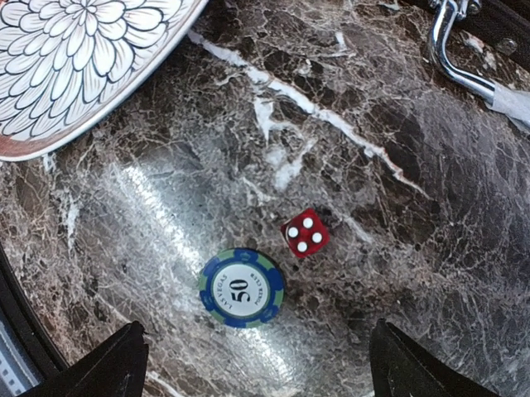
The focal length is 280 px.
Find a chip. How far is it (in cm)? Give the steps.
Location: (240, 281)
Edge pixels: (199, 288), (283, 288)
Size in pixels = 283 - 199 = 84 px
Real size ~ 3.9 cm
Depth = focal length * real size / size in pixels = 280 * 3.9 / 84 = 13.0 cm
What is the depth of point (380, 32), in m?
0.119
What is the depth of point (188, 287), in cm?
13.3
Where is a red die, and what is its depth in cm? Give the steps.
Location: (304, 231)
Edge pixels: (295, 217), (316, 251)
Size in pixels = sqrt((316 - 295)**2 + (251 - 217)**2) = 40 px
Real size ~ 1.6 cm
Depth = focal length * real size / size in pixels = 280 * 1.6 / 40 = 11.2 cm
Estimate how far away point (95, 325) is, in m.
0.141
